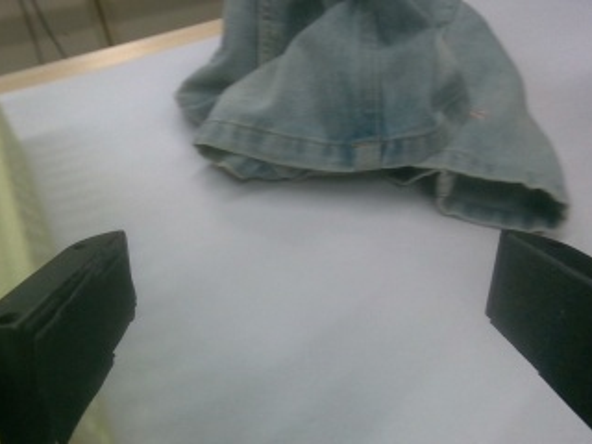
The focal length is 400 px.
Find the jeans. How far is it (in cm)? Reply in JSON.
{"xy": [378, 102], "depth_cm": 23.1}
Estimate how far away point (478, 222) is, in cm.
23.2
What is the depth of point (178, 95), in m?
0.294
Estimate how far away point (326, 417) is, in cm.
16.2
